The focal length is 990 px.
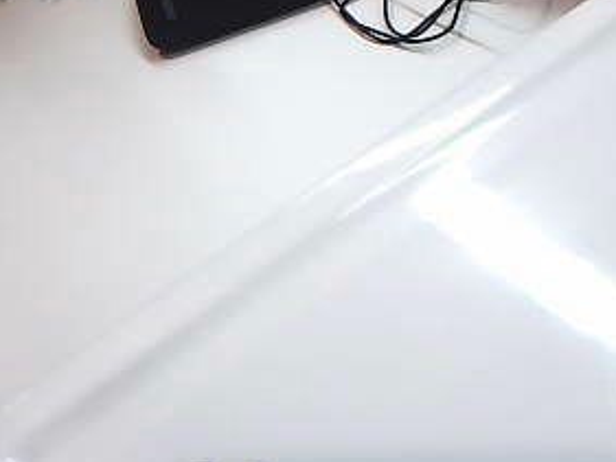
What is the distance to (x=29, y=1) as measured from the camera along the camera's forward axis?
0.858 m

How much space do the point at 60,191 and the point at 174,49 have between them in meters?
0.144

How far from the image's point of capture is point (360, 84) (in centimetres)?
63.4

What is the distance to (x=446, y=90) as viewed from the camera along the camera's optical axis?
0.607m

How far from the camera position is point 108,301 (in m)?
0.548

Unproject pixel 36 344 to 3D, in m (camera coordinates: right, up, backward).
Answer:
(-0.143, -0.059, -0.538)

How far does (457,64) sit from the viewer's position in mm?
623

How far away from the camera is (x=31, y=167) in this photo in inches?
26.10

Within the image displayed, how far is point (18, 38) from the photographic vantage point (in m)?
0.809

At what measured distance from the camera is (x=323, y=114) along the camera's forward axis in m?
0.621

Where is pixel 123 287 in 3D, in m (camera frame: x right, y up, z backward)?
(-0.100, -0.031, -0.552)

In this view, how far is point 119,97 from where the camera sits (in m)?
0.701

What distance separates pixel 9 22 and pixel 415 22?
1.204ft

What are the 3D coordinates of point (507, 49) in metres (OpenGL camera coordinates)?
(0.127, 0.115, -0.622)
